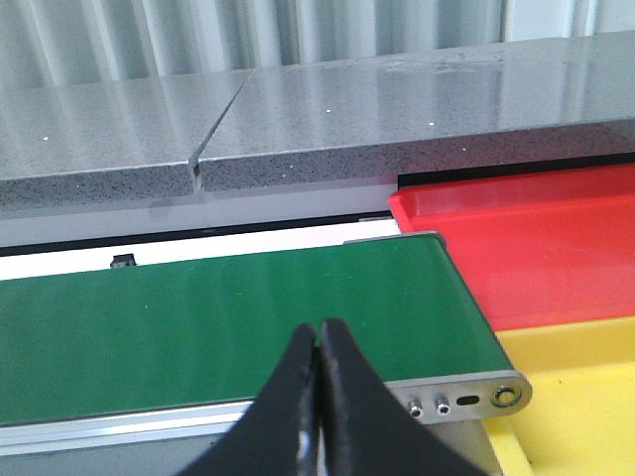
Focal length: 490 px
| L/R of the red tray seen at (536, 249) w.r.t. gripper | Right. |
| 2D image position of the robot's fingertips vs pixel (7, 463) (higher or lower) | Higher. |
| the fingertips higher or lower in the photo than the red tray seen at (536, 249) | Lower. |
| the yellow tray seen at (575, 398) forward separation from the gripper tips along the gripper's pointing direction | 16 cm. |
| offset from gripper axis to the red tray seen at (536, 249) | Right 21 cm, then down 12 cm. |
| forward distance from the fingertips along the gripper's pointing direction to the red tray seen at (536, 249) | 34 cm. |
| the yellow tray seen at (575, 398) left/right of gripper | Right. |
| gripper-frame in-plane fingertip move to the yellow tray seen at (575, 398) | Right 16 cm, then down 14 cm. |
